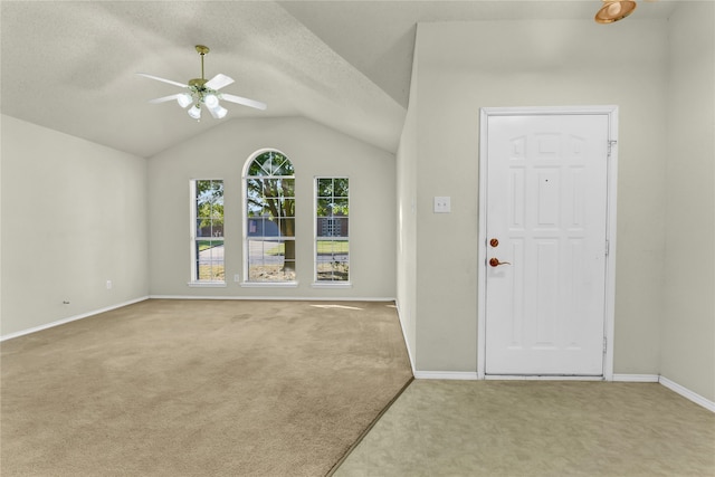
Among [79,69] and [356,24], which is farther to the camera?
[79,69]

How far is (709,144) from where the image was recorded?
2168 mm

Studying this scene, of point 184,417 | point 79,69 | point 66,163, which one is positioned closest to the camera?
point 184,417

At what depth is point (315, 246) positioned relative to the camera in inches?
227

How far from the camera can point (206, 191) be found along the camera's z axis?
595cm

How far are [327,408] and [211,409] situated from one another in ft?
2.48

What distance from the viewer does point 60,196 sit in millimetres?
4340

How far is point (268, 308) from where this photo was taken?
5.06m

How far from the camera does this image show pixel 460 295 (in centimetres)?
258

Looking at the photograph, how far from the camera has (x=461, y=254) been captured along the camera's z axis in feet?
8.43

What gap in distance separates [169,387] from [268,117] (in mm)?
4548

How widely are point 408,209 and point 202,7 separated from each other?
2503 millimetres

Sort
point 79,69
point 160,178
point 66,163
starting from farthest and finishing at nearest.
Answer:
point 160,178 > point 66,163 > point 79,69

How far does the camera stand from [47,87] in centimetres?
352

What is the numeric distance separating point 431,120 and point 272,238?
4037 millimetres

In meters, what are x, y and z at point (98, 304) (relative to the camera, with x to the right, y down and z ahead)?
(-3.81, 0.97, 4.92)

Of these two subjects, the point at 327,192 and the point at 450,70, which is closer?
the point at 450,70

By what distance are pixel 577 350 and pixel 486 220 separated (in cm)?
121

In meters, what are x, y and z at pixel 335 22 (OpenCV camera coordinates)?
(-0.17, -1.68, 2.59)

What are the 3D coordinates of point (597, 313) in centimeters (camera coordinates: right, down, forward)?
(182, 57, 254)

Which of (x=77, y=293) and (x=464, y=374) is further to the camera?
(x=77, y=293)

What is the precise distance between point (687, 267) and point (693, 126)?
3.17ft

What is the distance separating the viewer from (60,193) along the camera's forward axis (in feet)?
14.2
